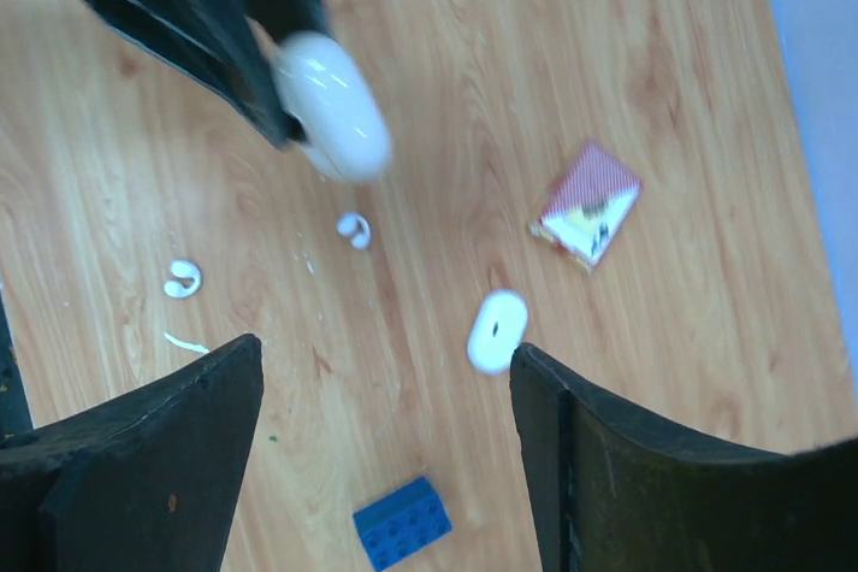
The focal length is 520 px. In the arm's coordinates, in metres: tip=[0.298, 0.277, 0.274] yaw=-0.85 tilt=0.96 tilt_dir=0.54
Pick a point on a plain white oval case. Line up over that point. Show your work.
Plain white oval case: at (502, 322)
Going straight down, the gripper lands at: (320, 330)
Error right in the image ≈ 0.140 m
Error up in the image ≈ 0.005 m
Image right, in the arm's axes = (cos(yaw), sin(yaw)) = (cos(-0.85), sin(-0.85)) = (0.660, -0.751)
Image up, in the arm's axes = (-sin(yaw), cos(yaw)) = (0.751, 0.660)
Move = error right × image right + error up × image up = 0.140 × (0.660, -0.751) + 0.005 × (0.751, 0.660) = (0.096, -0.102) m
New position = tip + move = (0.298, 0.277) + (0.096, -0.102) = (0.394, 0.175) m
Distance to move = √(0.096² + (-0.102)²) = 0.140 m
Already lined up (within 0.02 m)? 0.140 ≥ 0.02, so no
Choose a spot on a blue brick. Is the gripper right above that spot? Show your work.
Blue brick: at (402, 523)
Going straight down, the gripper lands at: (320, 330)
Error right in the image ≈ 0.056 m
Error up in the image ≈ -0.139 m
Image right, in the arm's axes = (cos(yaw), sin(yaw)) = (cos(-0.85), sin(-0.85)) = (0.660, -0.751)
Image up, in the arm's axes = (-sin(yaw), cos(yaw)) = (0.751, 0.660)
Move = error right × image right + error up × image up = 0.056 × (0.660, -0.751) + (-0.139) × (0.751, 0.660) = (-0.067, -0.134) m
New position = tip + move = (0.298, 0.277) + (-0.067, -0.134) = (0.231, 0.143) m
Distance to move = √((-0.067)² + (-0.134)²) = 0.150 m
Lined up (within 0.02 m)? 0.150 ≥ 0.02, so no
